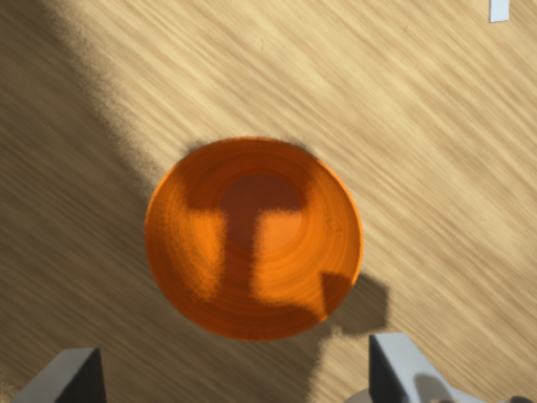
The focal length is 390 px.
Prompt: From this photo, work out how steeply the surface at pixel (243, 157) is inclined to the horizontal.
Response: 55°.

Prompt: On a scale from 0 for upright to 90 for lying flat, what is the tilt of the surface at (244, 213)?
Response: 90°.

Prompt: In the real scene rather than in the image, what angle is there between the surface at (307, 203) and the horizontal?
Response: 48°.

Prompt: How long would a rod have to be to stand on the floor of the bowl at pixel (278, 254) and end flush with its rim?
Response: 0.059 m.

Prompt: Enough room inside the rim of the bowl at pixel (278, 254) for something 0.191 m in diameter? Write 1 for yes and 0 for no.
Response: 0

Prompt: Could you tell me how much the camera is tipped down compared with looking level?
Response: 74°.

